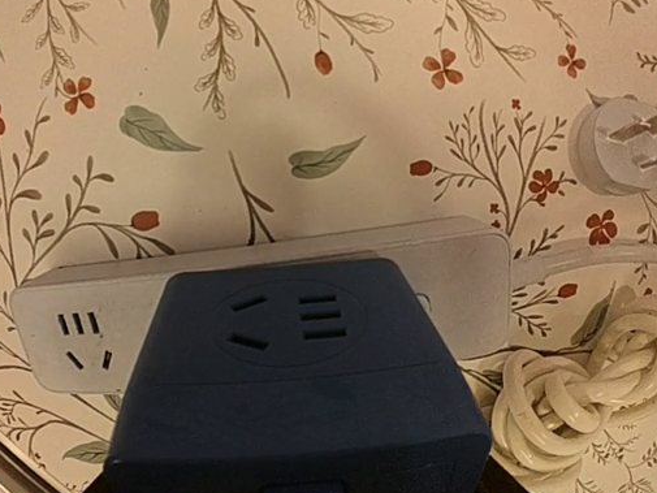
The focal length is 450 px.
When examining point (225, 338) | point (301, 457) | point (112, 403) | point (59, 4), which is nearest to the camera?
point (301, 457)

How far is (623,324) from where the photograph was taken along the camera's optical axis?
15.6cm

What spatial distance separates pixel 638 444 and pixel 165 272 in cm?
25.9

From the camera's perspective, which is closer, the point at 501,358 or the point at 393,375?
the point at 393,375

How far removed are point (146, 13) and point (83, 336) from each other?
115mm

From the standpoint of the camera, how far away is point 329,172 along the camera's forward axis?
0.494ft

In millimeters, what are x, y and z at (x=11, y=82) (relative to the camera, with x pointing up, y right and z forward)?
(63, -124, 135)

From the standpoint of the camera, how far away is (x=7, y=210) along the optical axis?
14.8cm

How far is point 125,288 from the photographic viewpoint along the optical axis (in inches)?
5.09

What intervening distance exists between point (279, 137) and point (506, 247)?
0.272 feet

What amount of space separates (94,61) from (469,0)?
0.138 metres

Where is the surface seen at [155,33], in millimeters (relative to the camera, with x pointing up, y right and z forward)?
(74, -60, 135)

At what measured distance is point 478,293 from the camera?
13.4 cm

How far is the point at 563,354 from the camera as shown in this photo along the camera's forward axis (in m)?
0.175

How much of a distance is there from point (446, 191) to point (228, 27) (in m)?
0.096

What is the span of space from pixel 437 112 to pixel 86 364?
15.1 cm

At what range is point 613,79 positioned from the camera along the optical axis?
145 millimetres

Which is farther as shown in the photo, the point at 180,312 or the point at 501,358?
the point at 501,358

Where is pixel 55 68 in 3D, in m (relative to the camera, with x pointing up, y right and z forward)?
(0.066, -0.102, 0.135)

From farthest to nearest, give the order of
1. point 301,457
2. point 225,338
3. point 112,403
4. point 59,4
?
point 112,403
point 59,4
point 225,338
point 301,457

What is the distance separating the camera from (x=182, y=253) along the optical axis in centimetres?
15.5

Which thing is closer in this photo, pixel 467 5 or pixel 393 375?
pixel 393 375

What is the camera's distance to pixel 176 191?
0.150m
